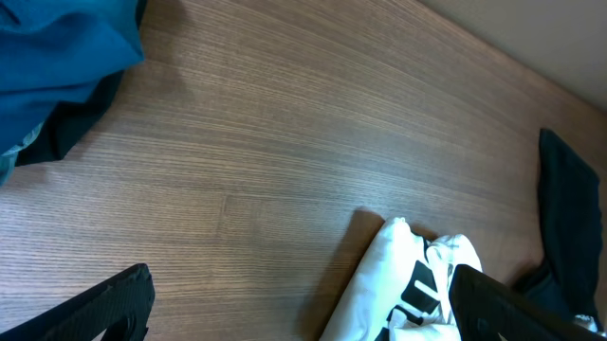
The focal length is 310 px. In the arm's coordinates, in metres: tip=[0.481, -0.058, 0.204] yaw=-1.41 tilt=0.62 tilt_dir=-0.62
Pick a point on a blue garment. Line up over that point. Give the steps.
Blue garment: at (70, 43)
Going straight down, the gripper lands at: (199, 200)
Gap right in the picture: about -0.078 m
Gap up in the picture: about 0.098 m
Picture right, in the arm's axes = (cos(yaw), sin(yaw)) = (cos(-1.41), sin(-1.41)) = (0.160, -0.987)
Picture up, in the arm's axes = (-sin(yaw), cos(yaw)) = (0.987, 0.160)
Move = gap right * picture right + gap up * picture up = -0.078 * (0.160, -0.987) + 0.098 * (0.987, 0.160) = (0.084, 0.093) m
Goal = tip + move = (0.481, -0.058) + (0.084, 0.093) = (0.565, 0.035) m
Distance to move = sqrt(0.084^2 + 0.093^2) = 0.125 m
Lined up already (within 0.02 m)? 0.125 >= 0.02, so no
